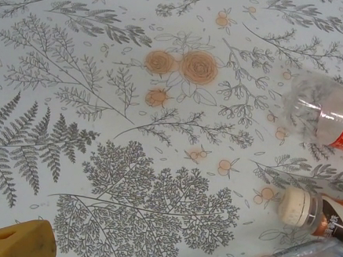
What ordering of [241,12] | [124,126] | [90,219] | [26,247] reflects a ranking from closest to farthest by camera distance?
[26,247], [90,219], [124,126], [241,12]

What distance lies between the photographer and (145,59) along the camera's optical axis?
0.317 meters

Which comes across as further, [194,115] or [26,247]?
[194,115]

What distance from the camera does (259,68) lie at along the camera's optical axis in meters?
0.326

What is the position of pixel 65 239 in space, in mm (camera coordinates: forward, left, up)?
(261, 86, -90)

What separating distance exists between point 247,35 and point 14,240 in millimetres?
314

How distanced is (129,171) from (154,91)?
0.083 metres

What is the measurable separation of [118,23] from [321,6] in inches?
9.67

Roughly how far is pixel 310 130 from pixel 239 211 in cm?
10.3

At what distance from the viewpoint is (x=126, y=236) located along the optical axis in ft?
0.872

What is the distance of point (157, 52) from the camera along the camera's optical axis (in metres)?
0.320

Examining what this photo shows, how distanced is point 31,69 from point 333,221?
0.303m

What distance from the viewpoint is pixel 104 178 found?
0.278m

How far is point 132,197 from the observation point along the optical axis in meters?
0.276

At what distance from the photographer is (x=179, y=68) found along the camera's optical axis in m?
0.317

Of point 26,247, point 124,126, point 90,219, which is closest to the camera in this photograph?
point 26,247

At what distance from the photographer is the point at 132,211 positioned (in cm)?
27.2

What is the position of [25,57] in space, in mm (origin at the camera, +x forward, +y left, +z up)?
(305, 140, 68)

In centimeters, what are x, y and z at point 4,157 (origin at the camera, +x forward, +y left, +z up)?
(27.6, 14.2, -2.5)

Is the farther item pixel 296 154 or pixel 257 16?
pixel 257 16

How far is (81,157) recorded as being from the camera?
0.282m

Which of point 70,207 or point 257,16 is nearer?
point 70,207

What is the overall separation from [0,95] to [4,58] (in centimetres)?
3.9
